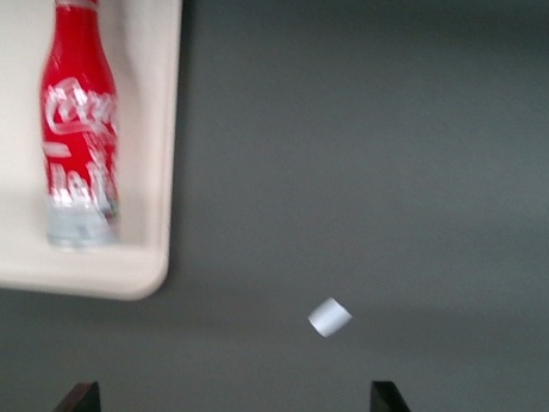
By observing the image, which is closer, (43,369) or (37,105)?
(37,105)

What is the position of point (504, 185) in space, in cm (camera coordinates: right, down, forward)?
(18.4, -1.6, 37.5)

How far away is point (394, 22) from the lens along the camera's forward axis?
1.159 feet

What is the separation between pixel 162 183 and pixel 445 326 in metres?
0.27

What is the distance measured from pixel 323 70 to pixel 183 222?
0.16m

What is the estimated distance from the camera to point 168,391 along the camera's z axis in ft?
1.28

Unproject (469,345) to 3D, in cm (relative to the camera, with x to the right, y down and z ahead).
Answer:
(16.9, 12.1, 39.4)

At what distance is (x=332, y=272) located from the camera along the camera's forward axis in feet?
1.25

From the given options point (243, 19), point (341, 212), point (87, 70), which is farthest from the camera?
point (341, 212)

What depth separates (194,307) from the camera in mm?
381

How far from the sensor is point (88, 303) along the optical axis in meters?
0.38

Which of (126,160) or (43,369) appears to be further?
(43,369)

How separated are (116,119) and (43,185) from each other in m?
0.09

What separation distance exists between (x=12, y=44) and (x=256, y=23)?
18.5 centimetres

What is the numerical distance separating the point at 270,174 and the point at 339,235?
75 mm

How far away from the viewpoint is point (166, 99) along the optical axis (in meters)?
0.35

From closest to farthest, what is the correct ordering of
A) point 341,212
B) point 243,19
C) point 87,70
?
1. point 87,70
2. point 243,19
3. point 341,212

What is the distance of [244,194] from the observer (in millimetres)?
369

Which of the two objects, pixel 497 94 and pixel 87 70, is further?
pixel 497 94

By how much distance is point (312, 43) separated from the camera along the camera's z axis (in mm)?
354

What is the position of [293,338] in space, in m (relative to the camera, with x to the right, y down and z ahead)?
(0.016, 0.114, 0.387)

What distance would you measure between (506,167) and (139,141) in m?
0.29

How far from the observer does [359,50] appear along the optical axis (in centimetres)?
35.6
